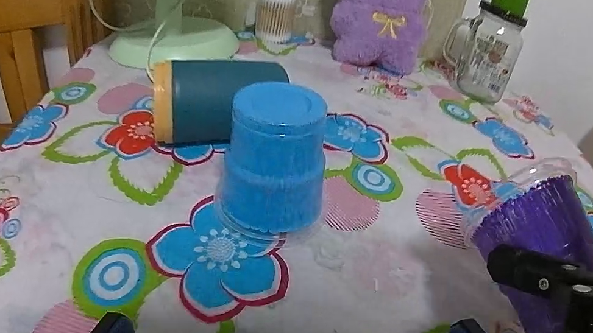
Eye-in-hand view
### Seen by the camera, which item is not farther left, the purple cup at column 546, row 219 or the blue cup at column 272, row 189?
the purple cup

### In a mirror-image copy of the picture, is the blue cup at column 272, row 189 farther left than the purple cup at column 546, row 219?
no

